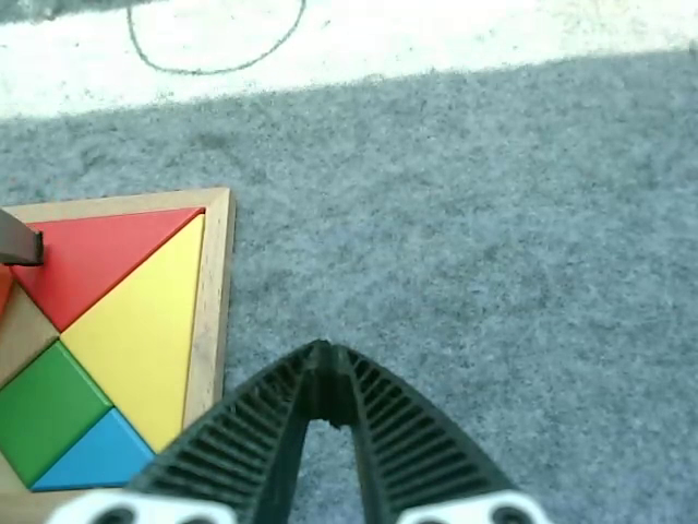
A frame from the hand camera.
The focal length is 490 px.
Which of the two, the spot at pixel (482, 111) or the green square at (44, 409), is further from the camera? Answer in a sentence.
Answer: That's the spot at pixel (482, 111).
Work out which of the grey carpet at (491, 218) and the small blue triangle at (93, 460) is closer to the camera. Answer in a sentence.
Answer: It's the small blue triangle.
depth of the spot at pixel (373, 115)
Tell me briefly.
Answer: Close to 22.0 centimetres.
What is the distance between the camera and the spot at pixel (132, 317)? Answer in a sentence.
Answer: That's 17.8 centimetres.
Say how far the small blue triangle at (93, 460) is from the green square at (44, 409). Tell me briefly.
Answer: 2.6 centimetres or so.
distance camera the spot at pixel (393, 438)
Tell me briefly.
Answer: 9.2 centimetres from the camera.
